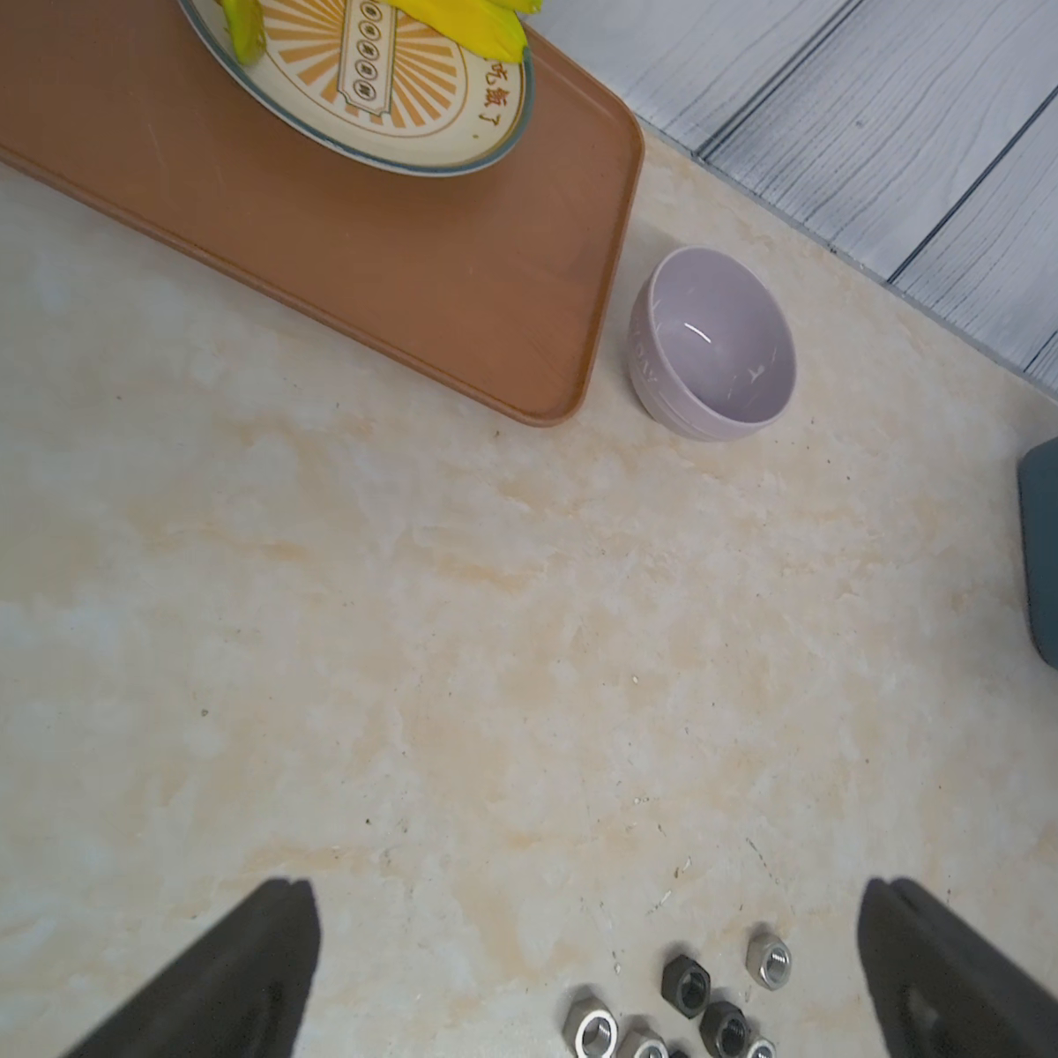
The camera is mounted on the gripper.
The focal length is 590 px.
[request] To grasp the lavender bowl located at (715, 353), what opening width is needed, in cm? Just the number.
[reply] 11.6
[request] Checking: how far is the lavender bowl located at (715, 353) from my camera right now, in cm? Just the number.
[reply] 40.3
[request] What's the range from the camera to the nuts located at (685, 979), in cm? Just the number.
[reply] 32.5
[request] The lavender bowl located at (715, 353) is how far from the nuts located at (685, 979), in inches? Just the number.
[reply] 14.1
